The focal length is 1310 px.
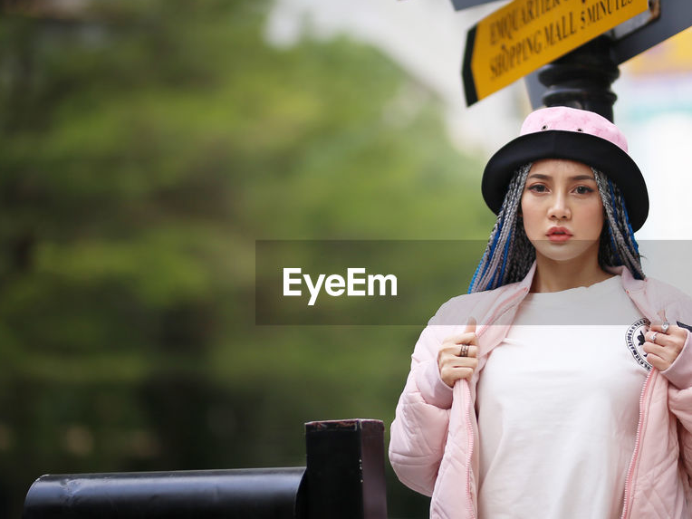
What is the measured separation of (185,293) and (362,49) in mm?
6786

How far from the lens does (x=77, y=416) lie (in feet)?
64.0

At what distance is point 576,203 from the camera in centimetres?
284

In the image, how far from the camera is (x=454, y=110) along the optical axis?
26689 mm

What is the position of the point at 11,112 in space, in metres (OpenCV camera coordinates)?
(-5.21, -2.29, 20.95)

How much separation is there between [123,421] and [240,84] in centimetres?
570

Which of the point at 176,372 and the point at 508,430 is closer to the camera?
the point at 508,430

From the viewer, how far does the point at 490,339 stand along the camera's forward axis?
2.80 metres

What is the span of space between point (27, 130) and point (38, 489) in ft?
62.0

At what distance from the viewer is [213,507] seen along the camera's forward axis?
8.07 feet

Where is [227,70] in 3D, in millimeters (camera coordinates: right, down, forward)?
(-1913, -3074, 21580)

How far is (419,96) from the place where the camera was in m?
27.3

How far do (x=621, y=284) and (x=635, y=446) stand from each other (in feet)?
1.25

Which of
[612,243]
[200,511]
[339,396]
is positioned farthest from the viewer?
[339,396]

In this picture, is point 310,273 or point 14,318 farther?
point 14,318

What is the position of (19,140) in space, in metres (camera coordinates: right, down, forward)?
(-4.90, -1.78, 20.18)

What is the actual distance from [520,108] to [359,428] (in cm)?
1891

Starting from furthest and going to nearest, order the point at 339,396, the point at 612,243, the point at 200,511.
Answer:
the point at 339,396 → the point at 612,243 → the point at 200,511

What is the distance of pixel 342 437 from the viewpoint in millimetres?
2414

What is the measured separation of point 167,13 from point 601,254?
1954 centimetres

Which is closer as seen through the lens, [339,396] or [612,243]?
[612,243]

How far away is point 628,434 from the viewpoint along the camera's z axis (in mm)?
2643

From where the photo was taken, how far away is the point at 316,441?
2423 millimetres
